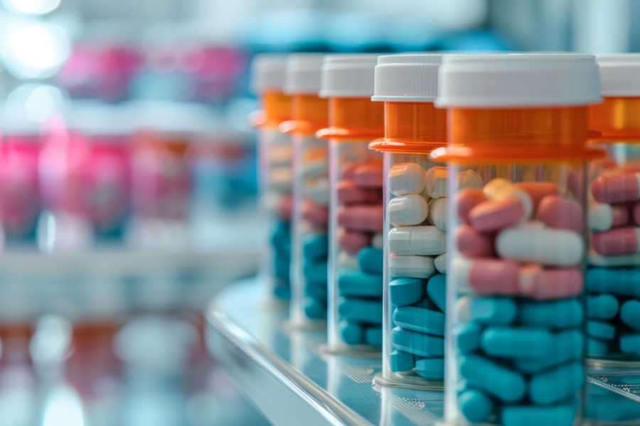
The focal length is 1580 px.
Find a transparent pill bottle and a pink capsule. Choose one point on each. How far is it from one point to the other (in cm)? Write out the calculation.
Transparent pill bottle: at (412, 221), depth ≈ 40.0 cm
Pink capsule: at (488, 275), depth ≈ 35.3 cm
Gap in the image plane ≈ 1.9 cm
Depth gap = 40.0 - 35.3 = 4.7 cm
Distance = sqrt(gap in the image plane^2 + depth gap^2) = sqrt(1.9^2 + 4.7^2) = 5.1 cm
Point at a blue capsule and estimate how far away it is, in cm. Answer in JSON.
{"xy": [517, 342], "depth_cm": 35.1}
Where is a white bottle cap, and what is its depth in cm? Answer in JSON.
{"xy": [518, 80], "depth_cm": 34.6}
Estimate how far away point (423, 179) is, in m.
0.40
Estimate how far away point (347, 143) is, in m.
0.46
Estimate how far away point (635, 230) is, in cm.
41.6
